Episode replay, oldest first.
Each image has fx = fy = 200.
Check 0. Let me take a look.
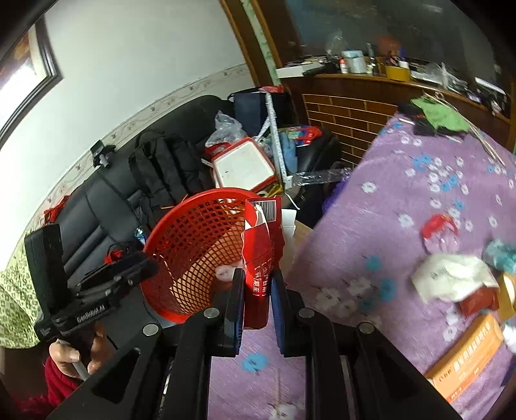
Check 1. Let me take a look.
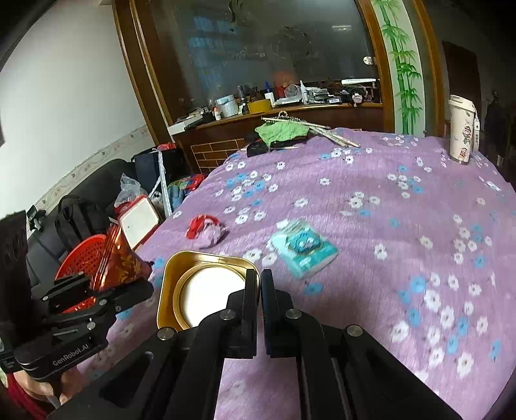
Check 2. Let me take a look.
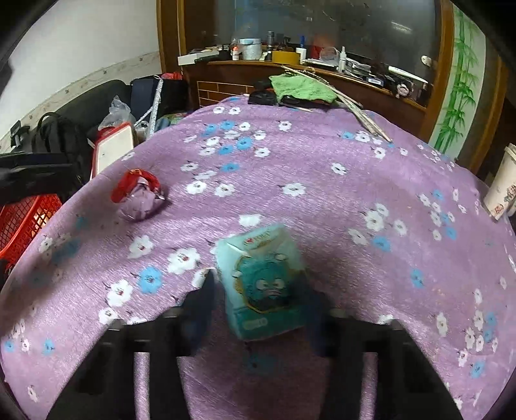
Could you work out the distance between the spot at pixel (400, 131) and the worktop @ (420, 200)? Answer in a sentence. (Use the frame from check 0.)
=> The spot at pixel (400, 131) and the worktop @ (420, 200) sit about 22.9 cm from each other.
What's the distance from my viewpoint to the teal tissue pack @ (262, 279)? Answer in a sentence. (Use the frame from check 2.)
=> The photo places the teal tissue pack @ (262, 279) at a depth of 11.7 cm.
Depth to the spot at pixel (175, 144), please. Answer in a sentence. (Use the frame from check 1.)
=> The spot at pixel (175, 144) has a depth from the camera of 120.5 cm.
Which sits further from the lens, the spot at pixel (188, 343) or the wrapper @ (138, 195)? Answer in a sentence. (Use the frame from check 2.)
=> Of the wrapper @ (138, 195) and the spot at pixel (188, 343), the one farther from the camera is the wrapper @ (138, 195).
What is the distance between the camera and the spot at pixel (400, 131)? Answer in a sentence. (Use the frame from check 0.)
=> The spot at pixel (400, 131) has a depth from the camera of 32.7 cm.
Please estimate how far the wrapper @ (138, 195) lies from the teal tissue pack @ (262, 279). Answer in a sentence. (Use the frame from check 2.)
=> A straight line from the wrapper @ (138, 195) to the teal tissue pack @ (262, 279) would be 13.6 cm long.
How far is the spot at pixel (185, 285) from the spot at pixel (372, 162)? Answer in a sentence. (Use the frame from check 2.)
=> The distance from the spot at pixel (185, 285) to the spot at pixel (372, 162) is 28.1 cm.
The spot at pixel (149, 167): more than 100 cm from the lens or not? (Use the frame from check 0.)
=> No
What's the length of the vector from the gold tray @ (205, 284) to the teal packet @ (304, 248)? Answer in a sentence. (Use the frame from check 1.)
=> Measured in 3D, the distance from the gold tray @ (205, 284) to the teal packet @ (304, 248) is 13.1 cm.
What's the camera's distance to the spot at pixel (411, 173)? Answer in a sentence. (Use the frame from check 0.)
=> The spot at pixel (411, 173) has a depth from the camera of 25.2 cm.
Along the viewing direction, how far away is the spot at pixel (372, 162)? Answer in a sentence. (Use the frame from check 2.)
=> The distance from the camera to the spot at pixel (372, 162) is 24.2 cm.
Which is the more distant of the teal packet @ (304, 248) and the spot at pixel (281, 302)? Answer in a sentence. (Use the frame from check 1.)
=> For the teal packet @ (304, 248) versus the spot at pixel (281, 302), the deeper object is the teal packet @ (304, 248).
